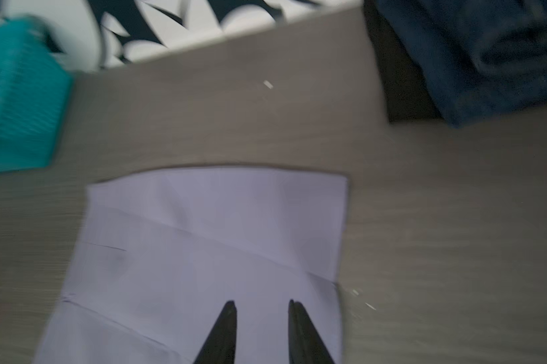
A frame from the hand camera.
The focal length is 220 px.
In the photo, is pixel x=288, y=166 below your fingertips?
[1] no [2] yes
[1] no
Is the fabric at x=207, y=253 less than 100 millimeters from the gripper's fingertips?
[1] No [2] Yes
[1] No
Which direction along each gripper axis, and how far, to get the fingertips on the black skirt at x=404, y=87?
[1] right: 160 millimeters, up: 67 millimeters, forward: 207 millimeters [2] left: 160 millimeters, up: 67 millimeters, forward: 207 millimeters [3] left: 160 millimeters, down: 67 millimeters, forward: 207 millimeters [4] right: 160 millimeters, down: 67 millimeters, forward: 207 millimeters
[1] right: 160 millimeters, up: 67 millimeters, forward: 207 millimeters
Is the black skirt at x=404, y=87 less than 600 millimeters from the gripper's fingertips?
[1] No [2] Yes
[2] Yes
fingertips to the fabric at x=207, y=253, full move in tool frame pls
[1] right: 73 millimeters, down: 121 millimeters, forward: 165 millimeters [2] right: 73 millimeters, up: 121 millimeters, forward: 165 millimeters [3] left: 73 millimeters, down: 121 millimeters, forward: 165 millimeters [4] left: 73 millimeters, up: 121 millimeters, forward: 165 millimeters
[3] left: 73 millimeters, down: 121 millimeters, forward: 165 millimeters
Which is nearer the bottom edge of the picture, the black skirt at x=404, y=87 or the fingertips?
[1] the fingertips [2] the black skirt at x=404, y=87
[1] the fingertips
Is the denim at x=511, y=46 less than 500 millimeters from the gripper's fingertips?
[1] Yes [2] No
[1] Yes
